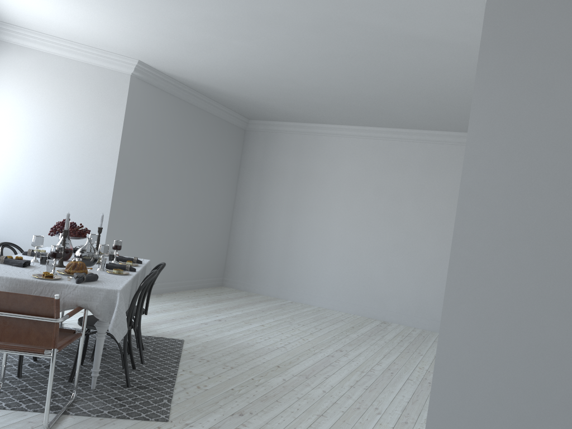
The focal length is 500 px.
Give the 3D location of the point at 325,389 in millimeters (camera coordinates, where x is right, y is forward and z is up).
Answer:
(364, 4510, -1594)

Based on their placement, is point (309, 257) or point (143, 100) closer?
point (143, 100)

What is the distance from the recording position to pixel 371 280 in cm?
876

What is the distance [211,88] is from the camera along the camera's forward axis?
7739mm

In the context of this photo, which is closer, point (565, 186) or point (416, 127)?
point (565, 186)

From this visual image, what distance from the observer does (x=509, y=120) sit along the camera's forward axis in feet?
6.50

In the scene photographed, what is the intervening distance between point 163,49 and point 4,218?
2.92 meters

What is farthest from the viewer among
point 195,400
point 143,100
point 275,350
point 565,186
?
point 143,100

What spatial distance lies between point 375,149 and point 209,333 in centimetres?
466

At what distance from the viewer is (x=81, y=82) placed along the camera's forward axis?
6.56 m

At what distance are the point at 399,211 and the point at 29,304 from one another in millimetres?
6719

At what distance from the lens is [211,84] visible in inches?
295

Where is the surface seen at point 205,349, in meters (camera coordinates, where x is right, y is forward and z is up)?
(-0.85, 5.23, -1.43)

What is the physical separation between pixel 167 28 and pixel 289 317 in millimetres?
4476

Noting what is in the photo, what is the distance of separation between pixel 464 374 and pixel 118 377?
3.00 metres

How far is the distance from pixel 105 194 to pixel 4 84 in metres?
1.80

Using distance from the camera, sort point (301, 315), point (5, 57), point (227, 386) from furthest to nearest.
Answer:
point (301, 315), point (5, 57), point (227, 386)

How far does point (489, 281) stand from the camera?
6.45ft

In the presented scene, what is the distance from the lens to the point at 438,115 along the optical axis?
735cm

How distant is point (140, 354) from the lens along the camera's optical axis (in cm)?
446

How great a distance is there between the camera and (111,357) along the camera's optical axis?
452 cm

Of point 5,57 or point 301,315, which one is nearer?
point 5,57

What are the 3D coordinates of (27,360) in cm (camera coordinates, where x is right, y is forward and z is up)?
(-216, 413, -121)
